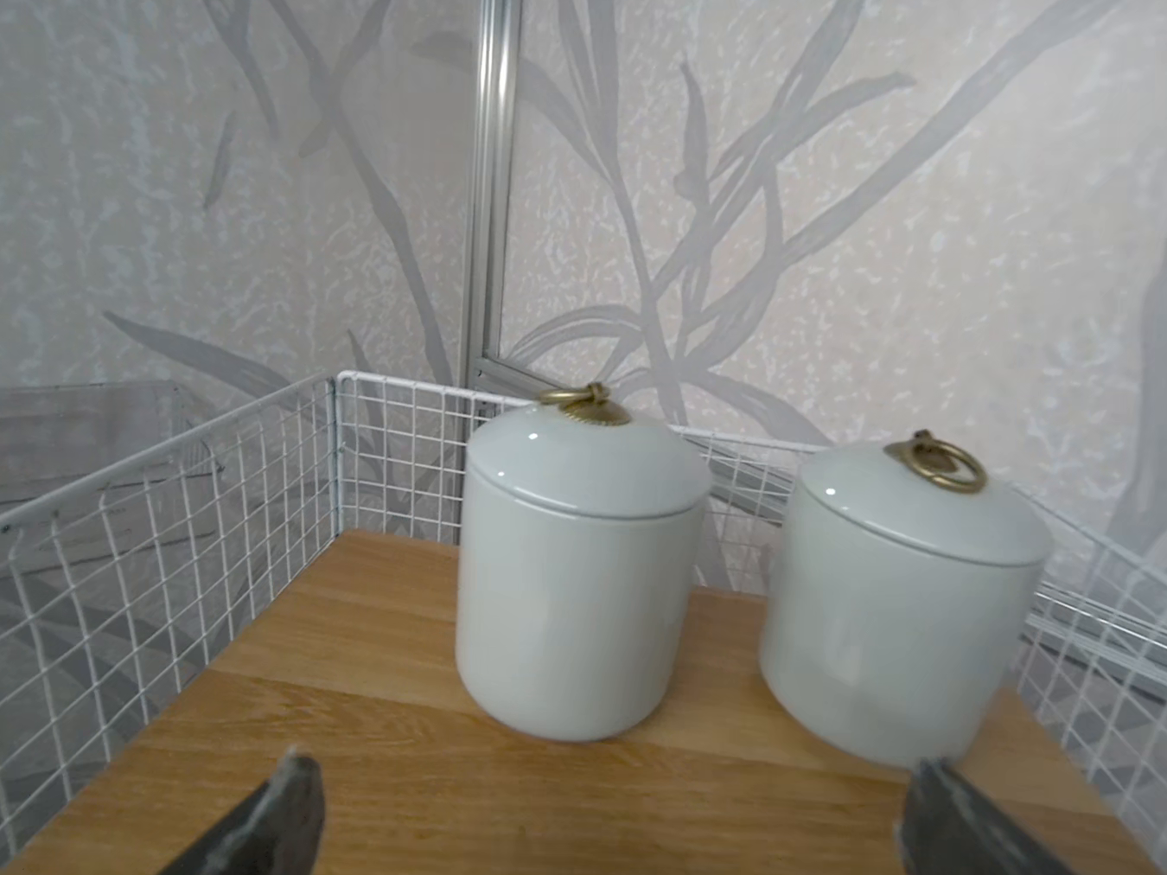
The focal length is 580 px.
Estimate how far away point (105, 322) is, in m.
0.443
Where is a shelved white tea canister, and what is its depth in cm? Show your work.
Pixel: (586, 490)
Endpoints: (460, 553), (693, 570)
Size in pixels = sqrt((693 - 460)^2 + (570 - 553)^2) = 234 px
Physical size ≈ 7.1 cm
Distance = focal length * physical size / size in pixels = 580 * 7.1 / 234 = 17.6 cm
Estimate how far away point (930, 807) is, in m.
0.087
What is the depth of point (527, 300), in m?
0.649
